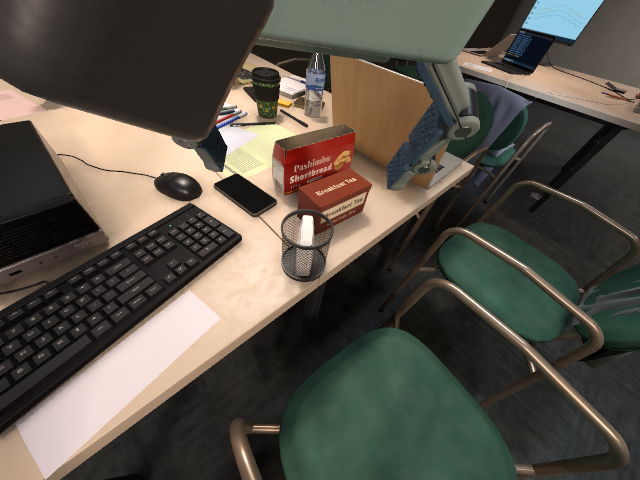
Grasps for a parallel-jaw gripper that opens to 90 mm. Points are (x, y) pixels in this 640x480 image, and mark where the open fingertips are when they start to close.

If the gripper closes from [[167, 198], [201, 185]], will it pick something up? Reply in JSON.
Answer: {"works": true}

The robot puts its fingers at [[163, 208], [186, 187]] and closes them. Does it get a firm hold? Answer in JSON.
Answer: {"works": false, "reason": "finger_hits_object"}

